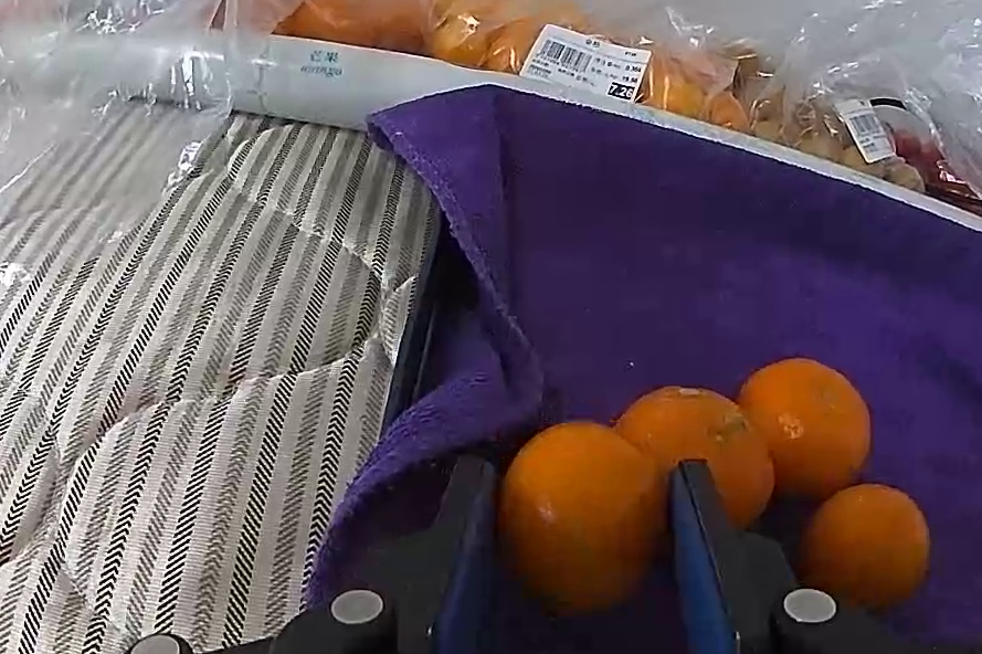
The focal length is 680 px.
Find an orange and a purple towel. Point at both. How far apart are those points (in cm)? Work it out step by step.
Orange: at (579, 514), depth ≈ 11.0 cm
Purple towel: at (737, 257), depth ≈ 25.5 cm
Gap in the image plane ≈ 8.0 cm
Depth gap = 25.5 - 11.0 = 14.5 cm
Total distance = sqrt(gap in the image plane^2 + depth gap^2) = sqrt(8.0^2 + 14.5^2) = 16.6 cm
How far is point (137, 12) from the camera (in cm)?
18.2
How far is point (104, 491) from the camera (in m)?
0.128
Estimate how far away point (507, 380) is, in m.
0.164
